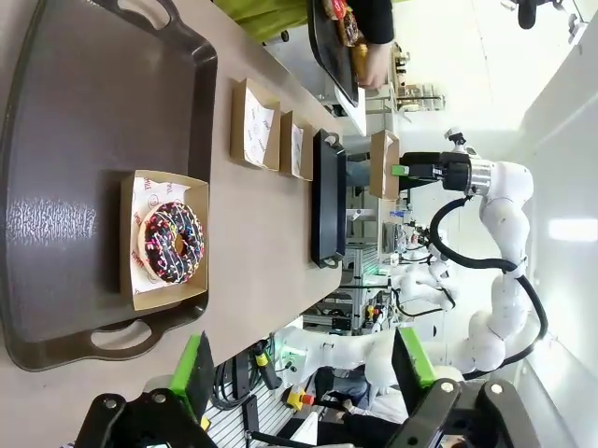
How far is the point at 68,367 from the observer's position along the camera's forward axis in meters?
0.260

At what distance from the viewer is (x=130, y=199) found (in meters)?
0.307

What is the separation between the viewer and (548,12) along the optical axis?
3060 mm

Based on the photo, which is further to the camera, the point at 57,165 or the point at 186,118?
the point at 186,118

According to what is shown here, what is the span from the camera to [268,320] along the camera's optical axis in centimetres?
67.4

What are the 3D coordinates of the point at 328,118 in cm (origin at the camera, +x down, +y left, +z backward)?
(-35.3, -9.5, -103.8)

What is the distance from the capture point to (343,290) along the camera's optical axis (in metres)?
2.709

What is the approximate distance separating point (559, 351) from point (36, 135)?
12.185ft

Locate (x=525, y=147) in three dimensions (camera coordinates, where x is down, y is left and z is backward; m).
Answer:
(-1.066, -2.961, -3.634)

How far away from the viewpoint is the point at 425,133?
4256mm

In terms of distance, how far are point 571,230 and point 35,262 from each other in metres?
3.583

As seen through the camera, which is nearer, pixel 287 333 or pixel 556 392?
pixel 287 333

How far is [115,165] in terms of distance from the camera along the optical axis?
0.321 m

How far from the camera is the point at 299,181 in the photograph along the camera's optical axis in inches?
32.28

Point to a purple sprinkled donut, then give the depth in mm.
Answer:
(171, 243), 355 mm

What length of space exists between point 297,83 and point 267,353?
74.7 centimetres

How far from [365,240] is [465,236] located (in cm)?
252.4

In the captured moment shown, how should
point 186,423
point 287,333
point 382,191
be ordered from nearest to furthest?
point 186,423 → point 382,191 → point 287,333
